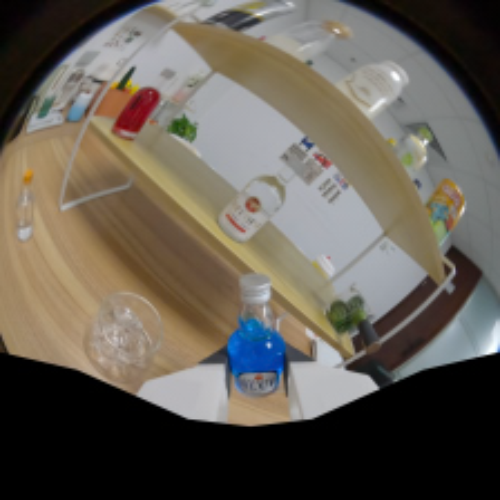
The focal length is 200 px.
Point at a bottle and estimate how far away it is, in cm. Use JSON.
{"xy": [262, 199], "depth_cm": 16.6}
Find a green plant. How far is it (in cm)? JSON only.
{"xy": [181, 128], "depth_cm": 109.8}
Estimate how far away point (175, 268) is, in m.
0.330
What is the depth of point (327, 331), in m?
0.202
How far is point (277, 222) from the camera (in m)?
2.045
